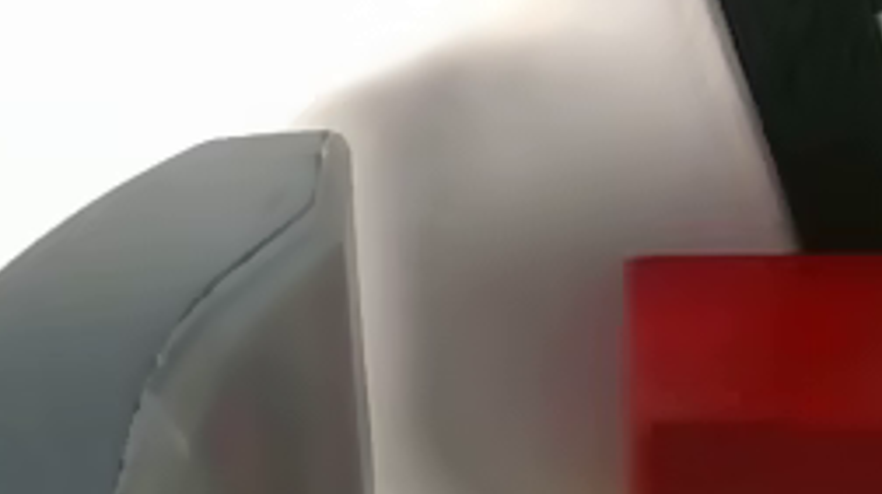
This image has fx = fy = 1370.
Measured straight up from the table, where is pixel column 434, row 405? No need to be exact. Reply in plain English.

Relative to the table, the height of pixel column 434, row 405 is 0.00 meters.

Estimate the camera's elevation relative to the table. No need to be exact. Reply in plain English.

The camera is 0.16 meters above the table.

